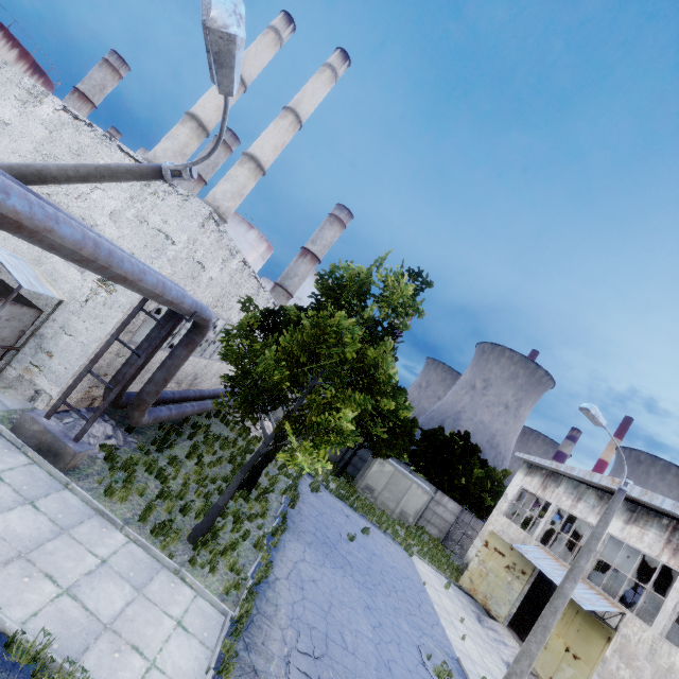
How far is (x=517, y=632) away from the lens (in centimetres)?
2011

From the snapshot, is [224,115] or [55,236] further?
[55,236]

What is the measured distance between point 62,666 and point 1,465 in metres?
4.72

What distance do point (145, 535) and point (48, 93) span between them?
47.2 ft

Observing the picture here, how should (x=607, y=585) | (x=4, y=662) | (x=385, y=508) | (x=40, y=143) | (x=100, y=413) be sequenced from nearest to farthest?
(x=4, y=662)
(x=100, y=413)
(x=40, y=143)
(x=385, y=508)
(x=607, y=585)

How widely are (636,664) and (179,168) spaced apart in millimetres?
22321

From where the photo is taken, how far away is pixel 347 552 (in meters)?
15.5

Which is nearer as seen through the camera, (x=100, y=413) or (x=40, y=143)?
(x=100, y=413)

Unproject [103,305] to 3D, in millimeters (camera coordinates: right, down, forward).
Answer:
(-7328, -1070, 10539)

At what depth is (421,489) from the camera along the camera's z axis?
27.4 metres

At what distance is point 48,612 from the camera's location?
18.2ft

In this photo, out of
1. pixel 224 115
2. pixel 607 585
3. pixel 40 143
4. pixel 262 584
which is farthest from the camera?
pixel 607 585

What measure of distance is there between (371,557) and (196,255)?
16.1 m

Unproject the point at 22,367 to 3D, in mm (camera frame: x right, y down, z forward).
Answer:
(-9554, 848, 10242)

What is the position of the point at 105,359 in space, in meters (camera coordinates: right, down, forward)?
(-7.68, 0.64, 11.14)

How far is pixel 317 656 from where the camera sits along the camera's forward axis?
8.55 metres

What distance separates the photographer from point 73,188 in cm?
1102

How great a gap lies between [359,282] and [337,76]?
116ft

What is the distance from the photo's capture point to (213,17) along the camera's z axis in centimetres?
294

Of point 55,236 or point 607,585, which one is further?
point 607,585

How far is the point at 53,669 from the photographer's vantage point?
194 inches

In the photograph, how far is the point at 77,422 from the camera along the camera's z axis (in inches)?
397

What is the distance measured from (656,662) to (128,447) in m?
20.9
